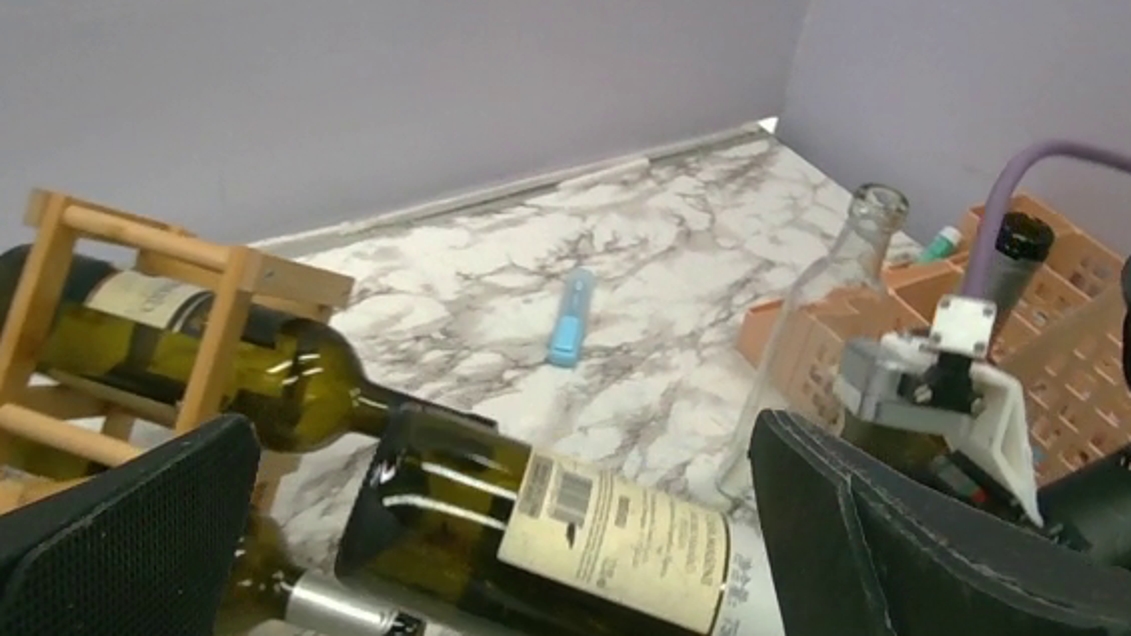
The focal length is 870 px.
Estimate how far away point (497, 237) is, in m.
0.839
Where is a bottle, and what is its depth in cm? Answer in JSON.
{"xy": [551, 559], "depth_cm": 29.4}
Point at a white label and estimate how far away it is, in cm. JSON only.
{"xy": [603, 535], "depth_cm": 30.0}
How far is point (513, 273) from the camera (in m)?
0.799
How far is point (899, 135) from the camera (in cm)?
94.4
